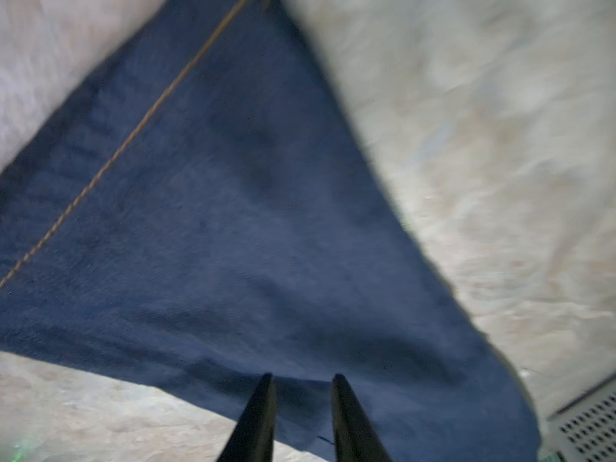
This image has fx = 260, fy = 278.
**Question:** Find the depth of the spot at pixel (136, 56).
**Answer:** 8.9 cm, roughly.

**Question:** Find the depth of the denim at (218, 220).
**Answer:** 12.5 cm, roughly.

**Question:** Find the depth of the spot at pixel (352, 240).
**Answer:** 15.4 cm, roughly.

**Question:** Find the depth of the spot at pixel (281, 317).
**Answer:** 16.7 cm, roughly.

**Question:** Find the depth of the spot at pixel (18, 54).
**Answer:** 8.2 cm, roughly.

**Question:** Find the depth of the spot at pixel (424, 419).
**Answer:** 29.0 cm, roughly.

